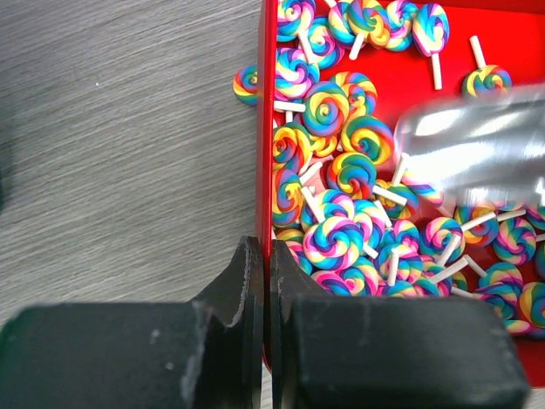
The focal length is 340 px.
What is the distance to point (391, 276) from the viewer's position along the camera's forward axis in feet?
0.56

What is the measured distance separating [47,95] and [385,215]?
0.720 feet

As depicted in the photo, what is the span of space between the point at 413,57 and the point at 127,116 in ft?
0.57

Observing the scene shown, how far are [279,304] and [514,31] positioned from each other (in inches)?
8.60

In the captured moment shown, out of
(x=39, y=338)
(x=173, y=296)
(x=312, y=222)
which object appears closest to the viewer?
(x=39, y=338)

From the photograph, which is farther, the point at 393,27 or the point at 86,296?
the point at 86,296

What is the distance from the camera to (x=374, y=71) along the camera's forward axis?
188 mm

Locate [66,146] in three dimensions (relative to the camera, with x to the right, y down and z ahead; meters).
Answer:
(-0.129, -0.036, 0.213)

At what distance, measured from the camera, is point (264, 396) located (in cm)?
19.4

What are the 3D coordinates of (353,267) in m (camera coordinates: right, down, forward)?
(0.040, 0.031, 0.171)

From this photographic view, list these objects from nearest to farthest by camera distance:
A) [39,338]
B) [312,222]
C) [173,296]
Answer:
[39,338] < [312,222] < [173,296]

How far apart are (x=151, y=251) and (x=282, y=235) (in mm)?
86

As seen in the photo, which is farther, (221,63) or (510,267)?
(221,63)

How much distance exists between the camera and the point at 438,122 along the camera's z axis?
0.18 metres

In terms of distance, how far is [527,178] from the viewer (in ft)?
0.60

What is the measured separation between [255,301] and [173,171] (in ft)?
0.48

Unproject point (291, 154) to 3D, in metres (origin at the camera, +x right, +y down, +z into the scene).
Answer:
(0.010, -0.025, 0.175)

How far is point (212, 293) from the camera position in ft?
0.28

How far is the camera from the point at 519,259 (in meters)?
0.19

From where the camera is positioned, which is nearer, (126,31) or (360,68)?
(360,68)

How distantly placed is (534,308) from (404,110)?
0.421 feet

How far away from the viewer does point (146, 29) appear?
0.722ft

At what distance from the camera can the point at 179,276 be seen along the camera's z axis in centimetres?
20.4
